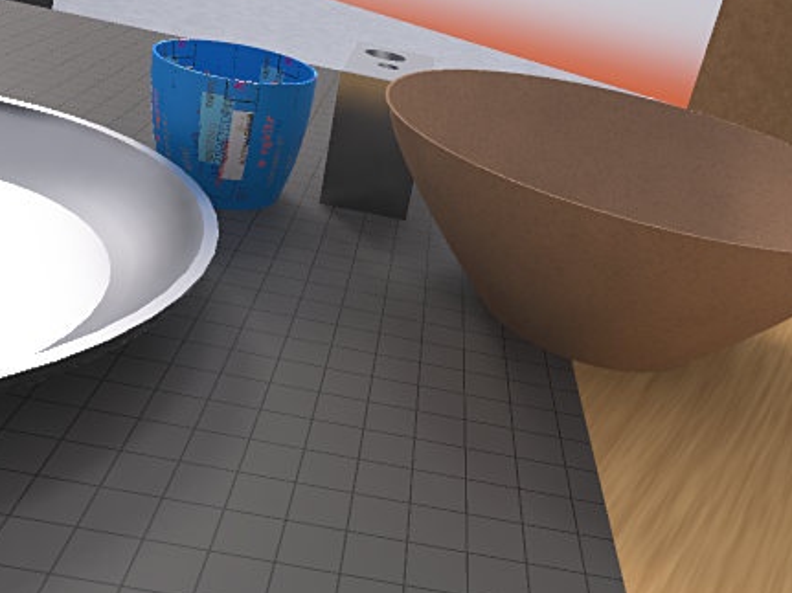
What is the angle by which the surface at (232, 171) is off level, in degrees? 78
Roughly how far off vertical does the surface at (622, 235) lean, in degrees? 24
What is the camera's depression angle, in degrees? 25
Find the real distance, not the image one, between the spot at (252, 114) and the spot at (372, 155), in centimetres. 5.8
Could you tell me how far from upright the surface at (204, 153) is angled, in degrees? 10
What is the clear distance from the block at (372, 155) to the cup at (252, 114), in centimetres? 0.9
